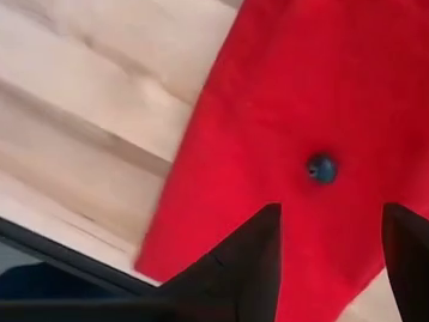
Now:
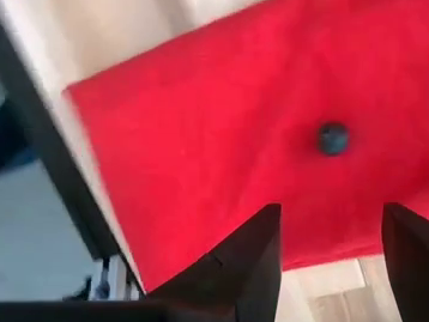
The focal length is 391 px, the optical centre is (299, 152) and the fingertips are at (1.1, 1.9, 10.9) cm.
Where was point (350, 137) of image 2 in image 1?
[335, 162]
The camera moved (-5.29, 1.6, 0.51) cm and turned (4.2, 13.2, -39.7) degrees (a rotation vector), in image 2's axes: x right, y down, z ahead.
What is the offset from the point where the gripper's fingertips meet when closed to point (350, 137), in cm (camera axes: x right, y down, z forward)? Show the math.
Match in image 1: (335, 162)
Lens distortion: small
With the camera's turn undone = (335, 162) rotated by (-4.2, -13.2, 39.7) degrees = (227, 179)
Parallax in x = 227 − 350 = -123 px
Pixels from centre = 227 − 299 = -72 px
Depth = (focal length × move right − pixels from centre × move ahead) ÷ parallax = (391 × (-5.29) − (-72) × 0.51) ÷ (-123) = (-2068.39 − (-36.72)) ÷ (-123) = -2031.67 ÷ (-123) = 16.5 cm
Right of the camera = (x − centre x) × depth ÷ focal length = (350 − 299) × 16.5 ÷ 391 = 2.2 cm
Down from the camera = (y − centre y) × depth ÷ focal length = (137 − 152) × 16.5 ÷ 391 = -0.6 cm
Offset = (right, down, depth) − fingertips = (2.2, -0.6, 16.5) − (1.1, 1.9, 10.9) = (1.1, -2.5, 5.6) cm
Would the fingertips close on that exact spot? no
